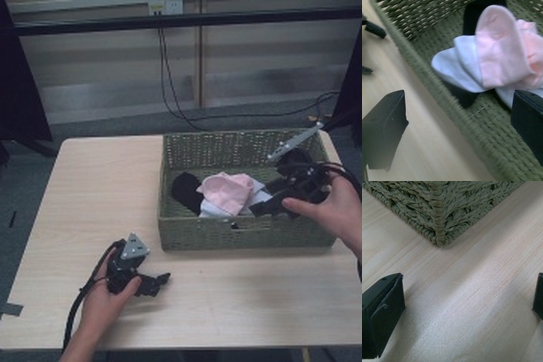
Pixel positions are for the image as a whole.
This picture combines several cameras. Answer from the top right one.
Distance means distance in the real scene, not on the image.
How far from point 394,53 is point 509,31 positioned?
0.212 m

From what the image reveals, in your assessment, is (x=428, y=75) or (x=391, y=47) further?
(x=391, y=47)

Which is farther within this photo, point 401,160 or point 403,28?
point 403,28

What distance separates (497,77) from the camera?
246 millimetres

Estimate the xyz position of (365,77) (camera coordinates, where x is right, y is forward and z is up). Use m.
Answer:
(-0.165, 0.301, 0.025)

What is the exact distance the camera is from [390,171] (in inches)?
9.69

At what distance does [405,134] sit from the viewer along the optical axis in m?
0.264

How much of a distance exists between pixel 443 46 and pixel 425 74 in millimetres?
143

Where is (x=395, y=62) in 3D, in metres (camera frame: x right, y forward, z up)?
(-0.110, 0.310, 0.055)

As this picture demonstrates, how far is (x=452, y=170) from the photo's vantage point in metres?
0.243

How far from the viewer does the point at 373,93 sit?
29.0 centimetres

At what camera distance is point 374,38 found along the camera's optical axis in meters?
0.333

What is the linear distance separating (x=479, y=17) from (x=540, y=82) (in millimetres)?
174

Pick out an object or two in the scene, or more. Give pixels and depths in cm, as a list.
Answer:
- pink sock (507, 49): 23.6 cm
- white sock (461, 68): 25.6 cm

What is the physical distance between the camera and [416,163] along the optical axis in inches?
9.81

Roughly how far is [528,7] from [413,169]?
1.171 ft

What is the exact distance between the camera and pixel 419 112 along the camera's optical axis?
0.275 m

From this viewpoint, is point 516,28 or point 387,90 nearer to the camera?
point 516,28
